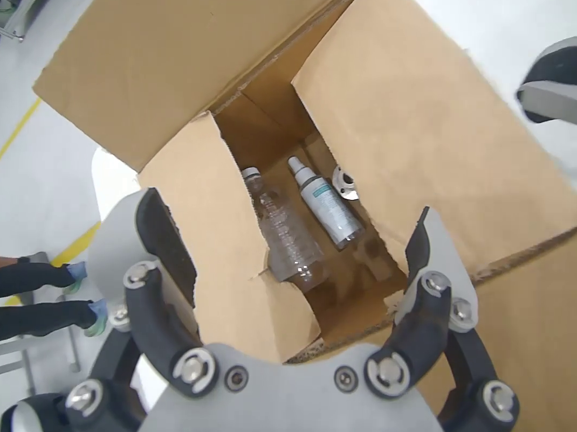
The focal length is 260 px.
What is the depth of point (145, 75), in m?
0.22
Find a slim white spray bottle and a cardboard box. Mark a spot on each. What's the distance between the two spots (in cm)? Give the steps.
Slim white spray bottle: pixel (325, 204), depth ≈ 30.1 cm
Cardboard box: pixel (191, 19), depth ≈ 20.2 cm
Difference across the image ≈ 19.4 cm
Depth difference = 30.1 - 20.2 = 9.9 cm
Straight-line distance = √(difference across the image² + depth difference²) = √(19.4² + 9.9²) = 21.8 cm
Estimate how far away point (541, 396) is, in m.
0.11
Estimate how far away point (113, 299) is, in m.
0.08
